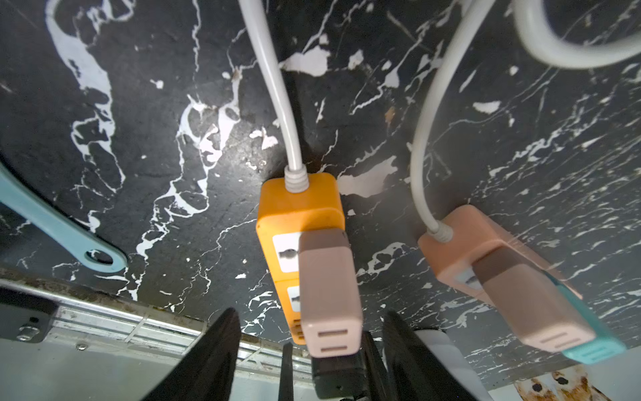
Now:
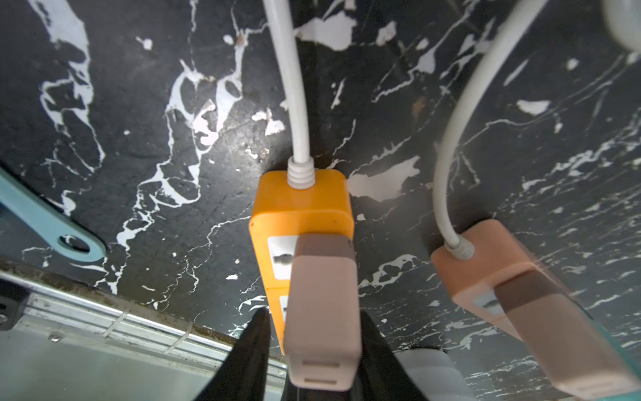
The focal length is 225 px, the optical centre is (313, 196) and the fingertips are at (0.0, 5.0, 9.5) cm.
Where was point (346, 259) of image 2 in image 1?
[342, 248]
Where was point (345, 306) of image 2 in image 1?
[346, 285]
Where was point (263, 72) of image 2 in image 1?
[256, 98]
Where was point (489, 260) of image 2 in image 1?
[465, 240]
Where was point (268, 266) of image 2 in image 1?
[275, 262]
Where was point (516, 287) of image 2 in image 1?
[489, 262]
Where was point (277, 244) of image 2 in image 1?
[281, 241]
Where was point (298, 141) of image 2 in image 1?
[291, 152]
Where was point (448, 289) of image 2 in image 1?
[433, 269]
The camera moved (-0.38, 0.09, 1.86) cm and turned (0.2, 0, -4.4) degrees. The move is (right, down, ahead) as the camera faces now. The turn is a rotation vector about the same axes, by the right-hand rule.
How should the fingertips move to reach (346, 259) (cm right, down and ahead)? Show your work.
Same point in image 1: (342, 248)
Lens distortion: small
Without the rotation = (342, 248) rotated by (-0.2, 0, 4.4) degrees = (338, 251)
Shift in x = 338 - 346 = -8 px, too small to triangulate
Estimated depth ~ 9.1 cm
Right of the camera = (x - centre x) * depth / focal length = (346 - 313) * 9.1 / 225 = 1.3 cm
Down from the camera = (y - centre y) * depth / focal length = (259 - 196) * 9.1 / 225 = 2.5 cm
Offset = (right, down, depth) - fingertips = (1.3, 2.5, 9.1) - (0.0, 5.0, 9.5) = (1.3, -2.5, -0.4) cm
Between the fingers? no
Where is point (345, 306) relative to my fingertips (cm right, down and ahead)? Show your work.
Same point in image 1: (346, 285)
Lens distortion: small
Without the rotation = (346, 285) rotated by (-0.2, 0, 4.4) degrees = (339, 288)
Shift in y = 288 - 306 = -18 px
Pixels from centre = 288 - 196 = 92 px
Depth = (focal length * move down - pixels from centre * move ahead) / shift = (225 * 0.09 - 92 * 1.86) / (-18) = (20.25 - 171.12) / (-18) = -150.87 / (-18) = 8.4 cm
Right of the camera ~ 1.2 cm
Down from the camera ~ 3.9 cm
Offset = (right, down, depth) - fingertips = (1.2, 3.9, 8.4) - (0.0, 5.0, 9.5) = (1.2, -1.1, -1.1) cm
Between the fingers? maybe
